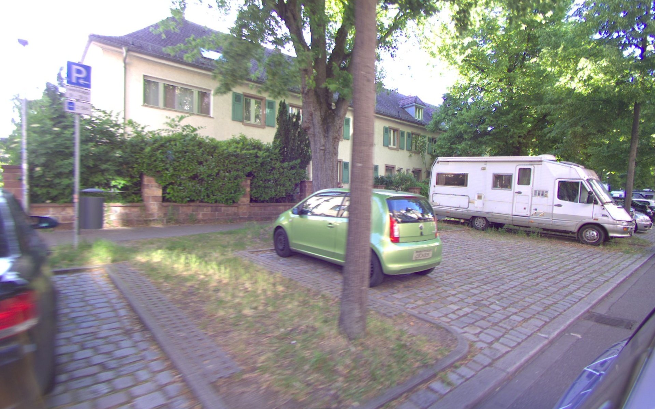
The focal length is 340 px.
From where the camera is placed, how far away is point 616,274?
6.84 metres

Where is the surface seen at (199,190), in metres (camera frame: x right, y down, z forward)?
(-4.29, -0.33, 11.72)

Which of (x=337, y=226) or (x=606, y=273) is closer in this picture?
(x=337, y=226)

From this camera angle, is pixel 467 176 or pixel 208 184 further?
pixel 467 176

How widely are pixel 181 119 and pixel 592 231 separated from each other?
47.5ft

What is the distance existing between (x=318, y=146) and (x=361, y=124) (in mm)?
7885

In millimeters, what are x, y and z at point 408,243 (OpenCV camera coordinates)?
(1287, 617, 5084)

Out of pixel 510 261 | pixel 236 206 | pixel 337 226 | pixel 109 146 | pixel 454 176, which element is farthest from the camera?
pixel 454 176

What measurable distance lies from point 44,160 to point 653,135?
1199 inches

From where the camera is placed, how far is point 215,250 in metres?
6.79

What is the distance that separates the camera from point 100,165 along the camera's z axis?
952 centimetres

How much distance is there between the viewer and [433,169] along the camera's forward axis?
15.1 meters

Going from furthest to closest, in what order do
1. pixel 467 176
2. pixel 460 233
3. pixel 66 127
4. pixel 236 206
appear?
pixel 467 176, pixel 236 206, pixel 460 233, pixel 66 127

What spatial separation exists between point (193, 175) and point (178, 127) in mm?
1829

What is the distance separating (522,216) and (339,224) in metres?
9.82

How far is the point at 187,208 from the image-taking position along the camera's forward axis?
11426mm

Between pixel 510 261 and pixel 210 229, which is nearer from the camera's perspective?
pixel 510 261

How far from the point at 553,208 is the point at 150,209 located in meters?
13.5

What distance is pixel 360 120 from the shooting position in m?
2.89

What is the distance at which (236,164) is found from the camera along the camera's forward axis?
41.0ft

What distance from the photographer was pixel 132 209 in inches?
408

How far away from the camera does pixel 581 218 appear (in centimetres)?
1117

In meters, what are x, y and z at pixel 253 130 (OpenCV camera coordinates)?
(-3.58, -3.47, 17.44)
